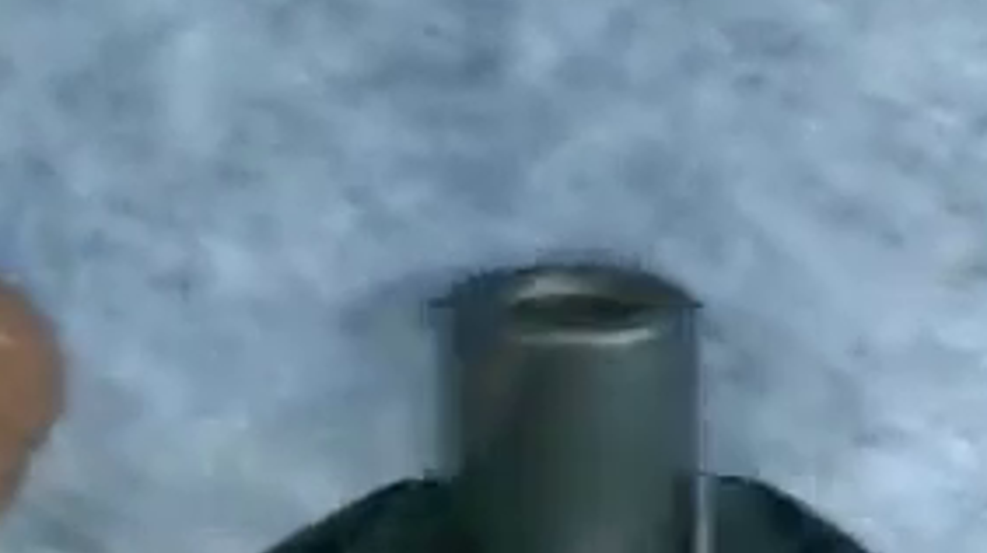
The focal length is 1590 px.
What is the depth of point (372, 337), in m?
0.120
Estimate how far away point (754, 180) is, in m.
0.112
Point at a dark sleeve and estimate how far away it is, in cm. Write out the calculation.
Pixel: (568, 432)
Edges: (456, 518), (698, 518)
Apparent span = 698 − 456 = 242 px
True span ≈ 1.7 cm
Distance from the camera = focal length × true span ÷ apparent span = 1590 × 1.7 ÷ 242 = 11.2 cm
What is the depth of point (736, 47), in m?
0.107
